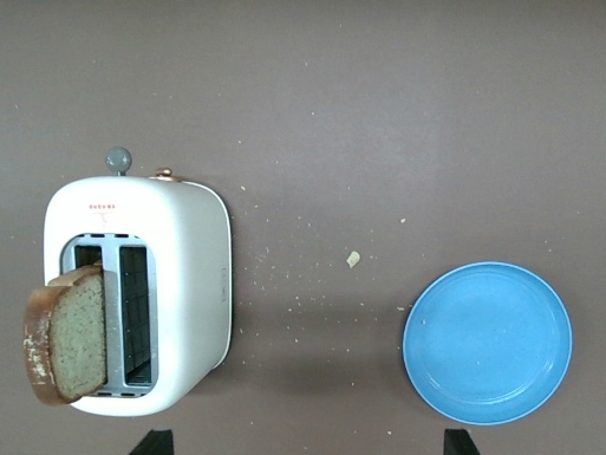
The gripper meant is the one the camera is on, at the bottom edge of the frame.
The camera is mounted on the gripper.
The approach-axis offset between the TCP and the white toaster @ (158,231) is 0.241 m.
Depth-wise, along the approach, the blue plate @ (489,329) lies in front of the fingers by 0.386 m.
To point right at the white toaster @ (158,231), I need to shift 0.147 m to the left and 0.072 m up.
To grasp the blue plate @ (489,329), the jaws have to slide right.
